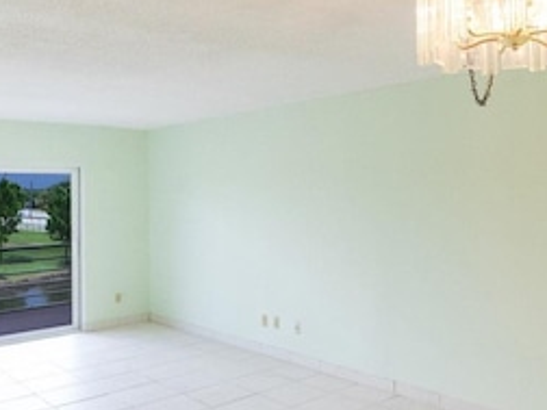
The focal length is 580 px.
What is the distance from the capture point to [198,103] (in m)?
5.13

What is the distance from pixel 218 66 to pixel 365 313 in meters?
2.28

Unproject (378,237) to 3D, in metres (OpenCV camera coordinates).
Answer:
(0.85, 0.25, 4.51)

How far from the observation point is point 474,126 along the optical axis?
3858mm

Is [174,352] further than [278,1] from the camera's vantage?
Yes

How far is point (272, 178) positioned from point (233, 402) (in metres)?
2.06

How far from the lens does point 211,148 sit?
241 inches

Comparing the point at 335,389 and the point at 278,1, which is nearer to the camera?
the point at 278,1

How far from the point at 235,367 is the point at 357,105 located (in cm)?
252

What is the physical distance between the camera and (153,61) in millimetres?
3595

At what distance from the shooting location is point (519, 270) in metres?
3.63

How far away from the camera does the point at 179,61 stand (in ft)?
11.8

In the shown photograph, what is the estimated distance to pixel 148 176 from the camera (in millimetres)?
7098

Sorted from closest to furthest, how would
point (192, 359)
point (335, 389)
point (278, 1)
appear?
point (278, 1) → point (335, 389) → point (192, 359)

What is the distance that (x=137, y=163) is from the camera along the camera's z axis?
23.1 feet

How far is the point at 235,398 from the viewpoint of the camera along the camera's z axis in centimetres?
439

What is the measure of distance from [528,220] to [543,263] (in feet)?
0.93

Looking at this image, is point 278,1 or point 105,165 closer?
point 278,1

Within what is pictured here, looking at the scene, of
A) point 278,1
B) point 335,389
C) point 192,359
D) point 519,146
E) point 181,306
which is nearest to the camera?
point 278,1

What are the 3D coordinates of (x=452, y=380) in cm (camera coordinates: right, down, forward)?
(128, 124, 404)

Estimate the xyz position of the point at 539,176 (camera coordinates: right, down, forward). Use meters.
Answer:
(1.68, -0.18, 3.53)

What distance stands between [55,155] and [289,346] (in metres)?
3.27

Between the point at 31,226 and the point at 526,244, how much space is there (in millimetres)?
2951
